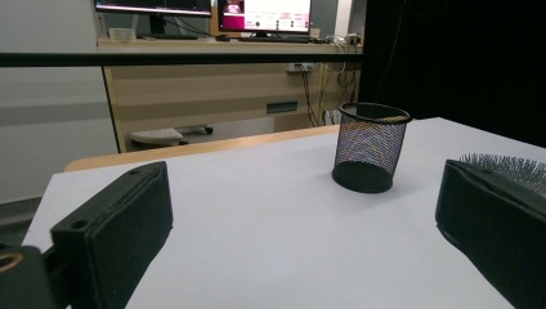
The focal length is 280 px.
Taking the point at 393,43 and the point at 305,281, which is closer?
the point at 305,281

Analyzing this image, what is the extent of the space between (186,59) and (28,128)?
2.399 feet

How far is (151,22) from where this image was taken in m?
1.633

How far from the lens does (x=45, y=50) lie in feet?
3.533

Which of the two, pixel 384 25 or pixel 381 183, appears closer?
pixel 381 183

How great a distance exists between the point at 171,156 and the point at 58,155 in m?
1.077

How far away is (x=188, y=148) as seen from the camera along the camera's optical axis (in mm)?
517

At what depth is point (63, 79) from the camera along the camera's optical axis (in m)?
1.142

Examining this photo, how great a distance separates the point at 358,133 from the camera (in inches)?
13.17

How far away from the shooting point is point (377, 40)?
145.9 cm

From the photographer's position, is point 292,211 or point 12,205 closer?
point 292,211

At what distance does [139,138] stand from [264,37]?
3.522 feet

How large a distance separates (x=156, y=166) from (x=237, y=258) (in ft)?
0.614

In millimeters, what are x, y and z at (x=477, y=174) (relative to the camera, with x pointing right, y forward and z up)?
(57, 77, -6)

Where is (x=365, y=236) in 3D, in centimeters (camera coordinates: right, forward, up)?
(9.3, 28.2, -8.3)

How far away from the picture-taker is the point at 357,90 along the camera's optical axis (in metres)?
1.883

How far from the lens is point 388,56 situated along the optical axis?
144.9cm
